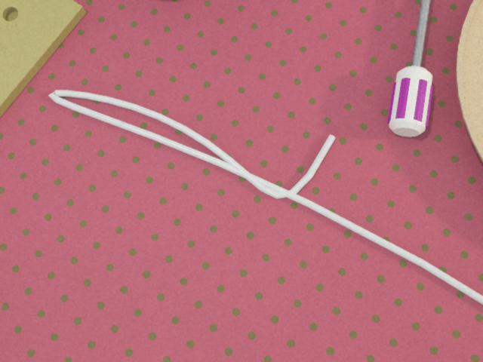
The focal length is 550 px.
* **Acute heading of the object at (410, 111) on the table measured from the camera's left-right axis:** 78 deg
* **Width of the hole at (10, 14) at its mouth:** 11 mm
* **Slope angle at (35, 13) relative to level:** 0 deg
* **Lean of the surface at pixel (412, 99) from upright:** 83 deg
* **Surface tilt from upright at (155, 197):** 90 deg
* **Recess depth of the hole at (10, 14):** 6 mm
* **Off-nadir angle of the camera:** 14 deg
